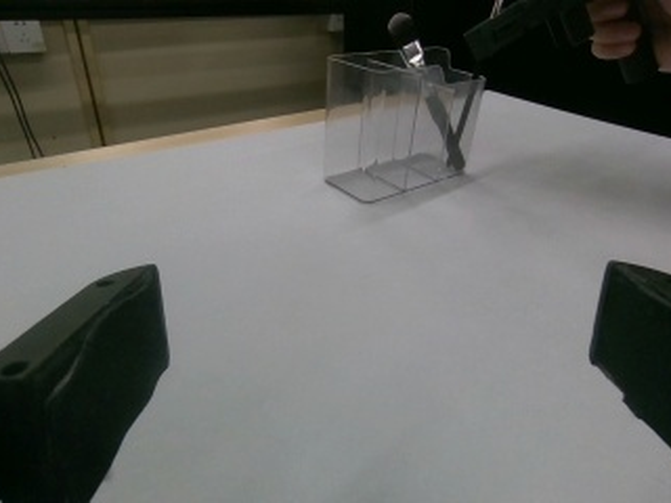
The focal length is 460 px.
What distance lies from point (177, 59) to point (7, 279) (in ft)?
4.421

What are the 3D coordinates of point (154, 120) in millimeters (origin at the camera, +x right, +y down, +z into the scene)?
(-583, -421, 1455)

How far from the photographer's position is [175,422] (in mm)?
184

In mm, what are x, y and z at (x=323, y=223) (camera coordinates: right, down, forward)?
(-8, -20, 329)

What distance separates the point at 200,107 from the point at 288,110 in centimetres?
35.8

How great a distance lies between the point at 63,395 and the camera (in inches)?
2.39

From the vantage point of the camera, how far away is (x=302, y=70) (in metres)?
1.710

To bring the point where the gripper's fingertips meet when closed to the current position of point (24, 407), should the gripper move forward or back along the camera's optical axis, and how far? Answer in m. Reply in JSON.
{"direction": "back", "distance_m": 0.057}

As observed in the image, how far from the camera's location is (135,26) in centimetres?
130.0

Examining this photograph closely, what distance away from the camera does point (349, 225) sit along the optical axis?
0.329m

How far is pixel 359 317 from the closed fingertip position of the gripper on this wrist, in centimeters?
13.4

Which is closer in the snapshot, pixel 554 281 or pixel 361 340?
pixel 361 340

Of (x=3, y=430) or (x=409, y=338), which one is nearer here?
(x=3, y=430)

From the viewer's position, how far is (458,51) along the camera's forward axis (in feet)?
3.900

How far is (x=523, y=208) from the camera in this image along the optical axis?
1.207 feet

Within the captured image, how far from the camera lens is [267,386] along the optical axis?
0.202m

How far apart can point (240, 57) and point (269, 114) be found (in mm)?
235

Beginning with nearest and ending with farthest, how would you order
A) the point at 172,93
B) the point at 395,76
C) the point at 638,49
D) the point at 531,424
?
the point at 531,424 < the point at 395,76 < the point at 638,49 < the point at 172,93

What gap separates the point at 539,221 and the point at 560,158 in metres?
0.160

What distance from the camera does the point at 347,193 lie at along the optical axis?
37.0 centimetres

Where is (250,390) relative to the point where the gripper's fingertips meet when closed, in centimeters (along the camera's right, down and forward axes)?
(-4.6, 5.4, 8.6)

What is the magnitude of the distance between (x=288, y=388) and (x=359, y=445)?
0.041 meters

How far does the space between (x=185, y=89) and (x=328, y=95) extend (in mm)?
1285

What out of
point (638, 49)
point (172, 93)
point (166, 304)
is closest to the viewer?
point (166, 304)

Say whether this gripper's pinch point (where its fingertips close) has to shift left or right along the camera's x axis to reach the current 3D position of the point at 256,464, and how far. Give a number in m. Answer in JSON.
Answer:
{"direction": "left", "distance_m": 0.039}

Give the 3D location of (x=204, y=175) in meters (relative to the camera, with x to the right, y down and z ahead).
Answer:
(-0.112, -0.065, 0.388)

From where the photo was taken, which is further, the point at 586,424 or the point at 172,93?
the point at 172,93
